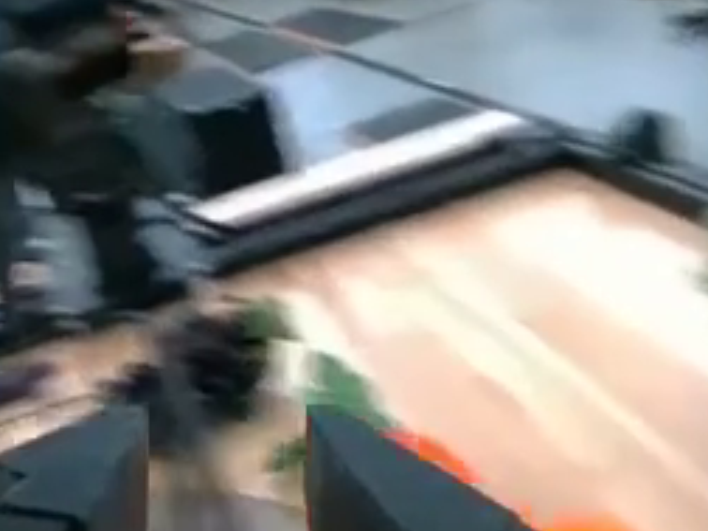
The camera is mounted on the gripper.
Q1. Give me the range from the camera to pixel (692, 77). Reply in plain English.
A1. The depth is 11.5ft.

Q2. Check whether the distance from the camera to pixel (515, 54) is below 20ft. Answer yes or no.
A2. Yes.

Q3. Find the distance between pixel (563, 335) and the camera. Reply in plain English.
A3. 1.9ft or so.

